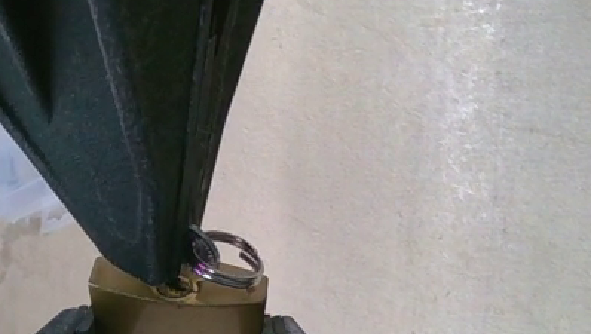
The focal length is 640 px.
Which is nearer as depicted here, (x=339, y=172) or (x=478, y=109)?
(x=478, y=109)

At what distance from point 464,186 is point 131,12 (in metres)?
0.207

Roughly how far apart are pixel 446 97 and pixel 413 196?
1.64 inches

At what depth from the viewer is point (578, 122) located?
236 mm

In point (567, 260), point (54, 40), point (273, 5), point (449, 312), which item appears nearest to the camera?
point (54, 40)

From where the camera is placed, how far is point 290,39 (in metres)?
0.318

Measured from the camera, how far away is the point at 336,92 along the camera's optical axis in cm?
29.9

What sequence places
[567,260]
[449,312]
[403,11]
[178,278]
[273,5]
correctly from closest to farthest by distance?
[178,278]
[567,260]
[449,312]
[403,11]
[273,5]

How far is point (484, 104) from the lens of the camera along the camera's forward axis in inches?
10.10

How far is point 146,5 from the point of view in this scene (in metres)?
0.071

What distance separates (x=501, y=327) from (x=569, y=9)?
11.6 cm

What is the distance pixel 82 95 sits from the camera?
92 millimetres

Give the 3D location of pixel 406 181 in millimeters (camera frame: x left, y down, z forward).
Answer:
(-45, 7, 272)

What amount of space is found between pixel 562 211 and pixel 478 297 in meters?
0.044

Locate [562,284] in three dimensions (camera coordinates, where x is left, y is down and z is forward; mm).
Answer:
(-92, 41, 233)

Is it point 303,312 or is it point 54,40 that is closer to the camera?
point 54,40

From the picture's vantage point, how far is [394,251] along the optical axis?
0.273 m

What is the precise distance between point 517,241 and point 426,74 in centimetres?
7.6

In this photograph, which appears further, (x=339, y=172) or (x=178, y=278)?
(x=339, y=172)

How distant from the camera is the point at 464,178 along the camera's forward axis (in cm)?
25.8

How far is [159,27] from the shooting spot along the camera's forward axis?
7.6 cm

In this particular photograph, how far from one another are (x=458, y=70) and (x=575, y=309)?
0.326 ft

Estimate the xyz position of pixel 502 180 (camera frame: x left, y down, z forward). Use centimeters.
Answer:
(-7.6, 0.6, 24.9)
